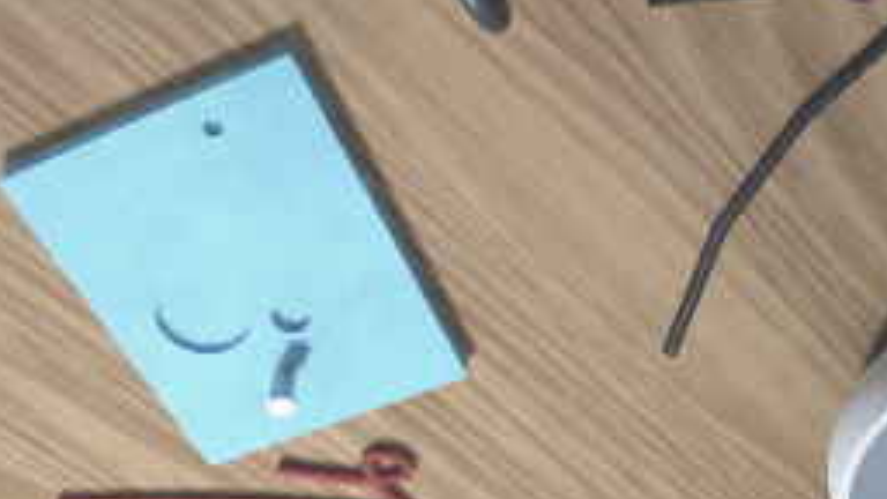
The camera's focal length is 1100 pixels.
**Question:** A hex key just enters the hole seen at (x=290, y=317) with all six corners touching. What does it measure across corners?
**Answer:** 1.7cm

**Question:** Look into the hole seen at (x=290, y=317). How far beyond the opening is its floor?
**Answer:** 0.5cm

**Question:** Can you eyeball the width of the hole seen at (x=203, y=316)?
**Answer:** 4.2cm

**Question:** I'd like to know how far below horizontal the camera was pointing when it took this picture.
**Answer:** 56 degrees

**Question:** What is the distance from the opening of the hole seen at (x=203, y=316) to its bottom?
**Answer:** 0.4cm

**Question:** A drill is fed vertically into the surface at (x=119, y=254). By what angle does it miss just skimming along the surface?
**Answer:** 90 degrees

